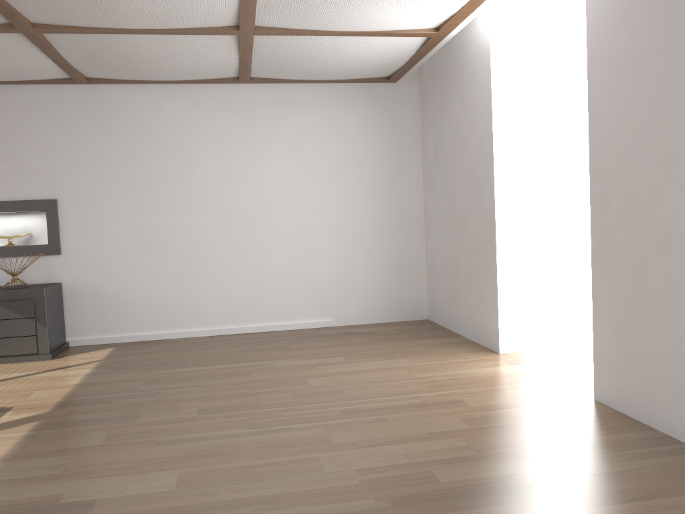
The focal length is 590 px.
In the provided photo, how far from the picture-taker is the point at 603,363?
10.4 feet

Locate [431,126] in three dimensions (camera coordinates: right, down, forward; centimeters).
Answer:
(85, -126, 570)

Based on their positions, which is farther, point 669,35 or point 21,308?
point 21,308

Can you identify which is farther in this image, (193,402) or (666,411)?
(193,402)

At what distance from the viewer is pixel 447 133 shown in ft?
17.3

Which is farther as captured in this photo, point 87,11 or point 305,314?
point 305,314

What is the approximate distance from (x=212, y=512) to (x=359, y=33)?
327 cm

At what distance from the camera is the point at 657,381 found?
277 centimetres

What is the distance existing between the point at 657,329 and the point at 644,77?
1.17 m

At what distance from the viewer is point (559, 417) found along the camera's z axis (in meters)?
3.01

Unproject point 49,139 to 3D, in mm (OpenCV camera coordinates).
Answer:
(-2677, -1071, 5413)

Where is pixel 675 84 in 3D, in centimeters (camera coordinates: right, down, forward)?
(143, -74, 255)

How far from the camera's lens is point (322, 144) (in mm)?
5849

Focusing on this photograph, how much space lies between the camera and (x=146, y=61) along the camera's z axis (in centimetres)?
450

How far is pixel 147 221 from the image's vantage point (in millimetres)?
5598

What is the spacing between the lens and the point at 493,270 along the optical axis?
449 centimetres

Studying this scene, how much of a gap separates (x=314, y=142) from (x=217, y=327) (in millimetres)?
2038

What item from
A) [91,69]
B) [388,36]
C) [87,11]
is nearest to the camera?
[87,11]

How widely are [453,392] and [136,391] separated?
6.68ft

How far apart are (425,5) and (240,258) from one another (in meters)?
3.03

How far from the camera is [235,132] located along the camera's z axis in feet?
18.7

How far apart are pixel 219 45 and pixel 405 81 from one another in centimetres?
224

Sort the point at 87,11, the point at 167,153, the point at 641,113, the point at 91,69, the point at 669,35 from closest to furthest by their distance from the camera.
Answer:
1. the point at 669,35
2. the point at 641,113
3. the point at 87,11
4. the point at 91,69
5. the point at 167,153
